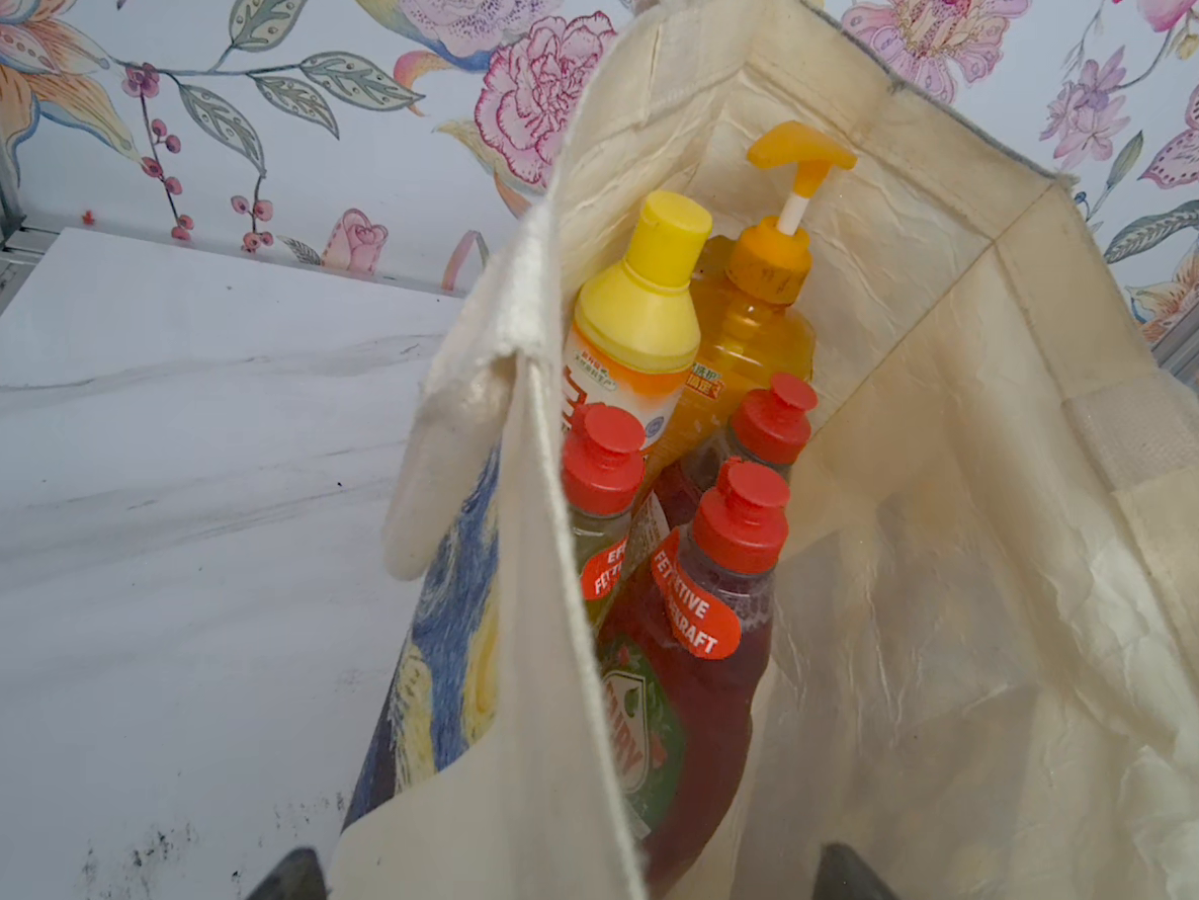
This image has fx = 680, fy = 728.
To crop the red cap located at x=741, y=530 out of the photo while keeping the yellow-capped bottle located at x=632, y=328, which edge should you trim from: bottom or top?
Answer: bottom
If fog creeps into the image from the top edge, which of the red cap located at x=741, y=530 or the yellow-capped bottle located at x=632, y=328 is swallowed first?
Answer: the yellow-capped bottle
